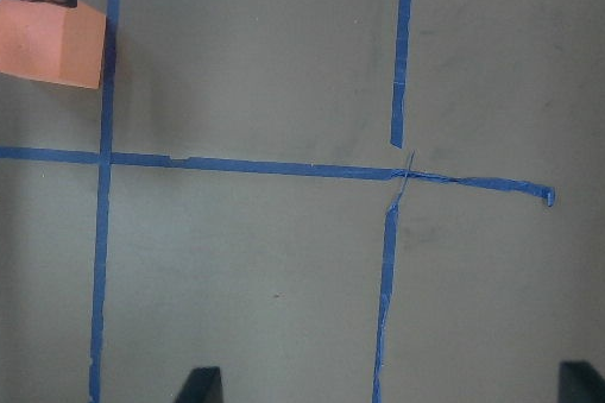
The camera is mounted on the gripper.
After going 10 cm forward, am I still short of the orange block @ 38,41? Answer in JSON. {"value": true}
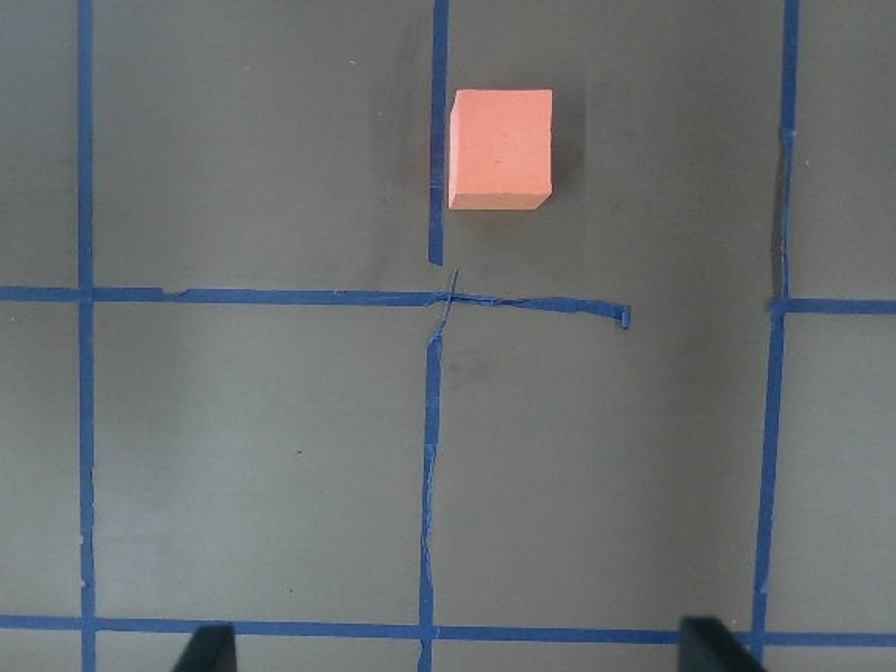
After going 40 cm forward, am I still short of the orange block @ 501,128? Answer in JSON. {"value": false}
